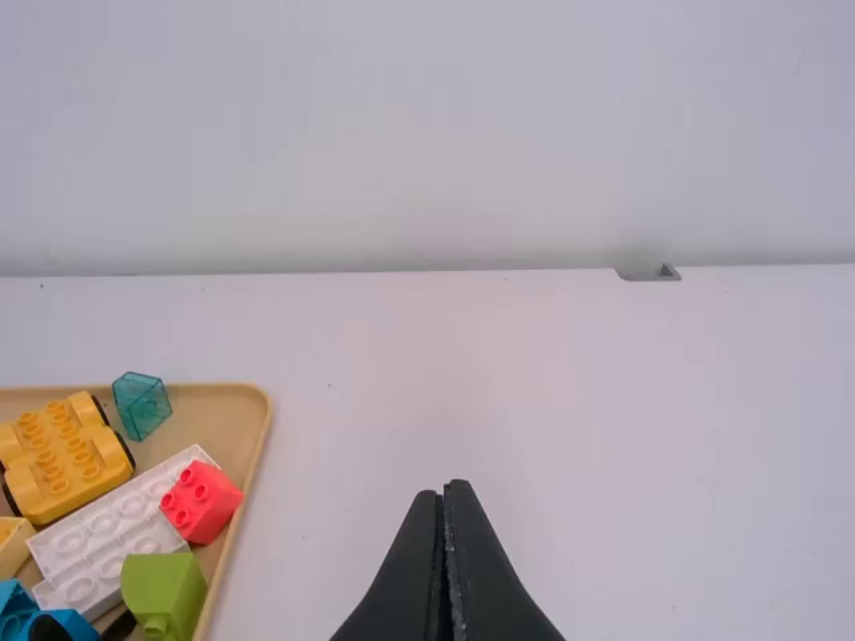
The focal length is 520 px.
closer to the fingers: the red block @ (202,501) or the green block @ (164,593)
The green block
vertical gripper-frame offset to the white plate block @ (100,550)?
Down: 15 centimeters
Horizontal alignment with the white plate block @ (100,550) requires moving which way, left or right?
Left
Determine the axial distance between the fingertips and the white plate block @ (100,550).
Roughly 12 centimeters
